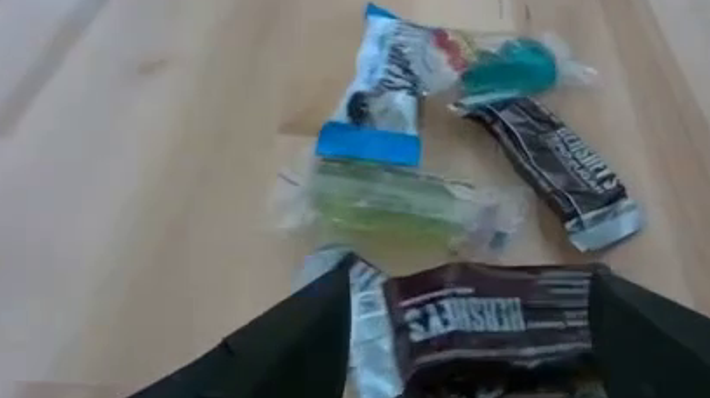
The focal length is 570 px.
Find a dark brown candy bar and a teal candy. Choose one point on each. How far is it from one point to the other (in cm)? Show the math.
Dark brown candy bar: pixel (561, 167), depth ≈ 18.4 cm
Teal candy: pixel (514, 72), depth ≈ 21.8 cm
Difference across the image ≈ 4.0 cm
Depth difference = 21.8 - 18.4 = 3.4 cm
Distance = sqrt(difference across the image^2 + depth difference^2) = sqrt(4.0^2 + 3.4^2) = 5.2 cm
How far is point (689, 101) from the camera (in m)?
0.23
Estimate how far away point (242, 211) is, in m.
0.17
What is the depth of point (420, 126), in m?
0.20
